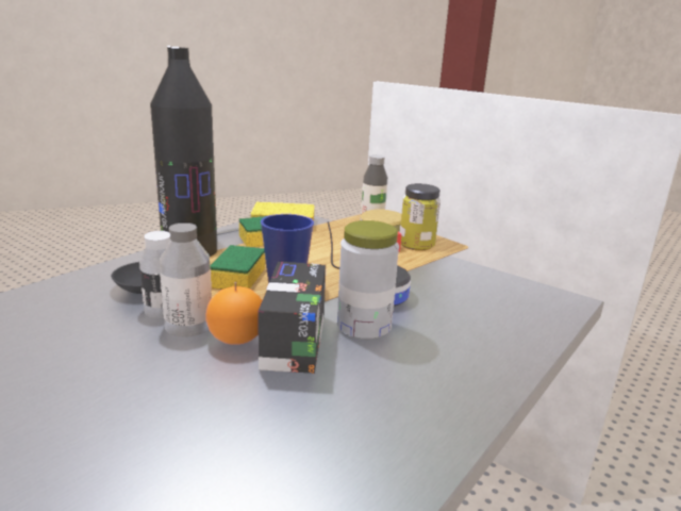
1. Which one is closer up, the jar at (419, 216) or the cup at (285, 240)?
The cup.
2. Find the distance between the sponge at (237, 267) and the camera. No need to be exact.
30in.
3. How far away does the box at (292, 317) sit from the point where this was shot? No need to be exact.
22in.
4. Please report the distance between the lens and the point at (280, 289). No need to be exact.
24in.
5. Distance from camera: which is greater, the point at (202, 191) or the point at (313, 283)?
The point at (202, 191).
6. From the camera's point of view, how much farther is the point at (203, 308) than the point at (328, 463)? No need to be exact.
7in.
7. Next, the distance between the jar at (419, 216) and the point at (202, 191). No need to be exact.
14in.
8. Estimate the true distance between the point at (328, 463) and the cup at (285, 240). No need to be exact.
13in.
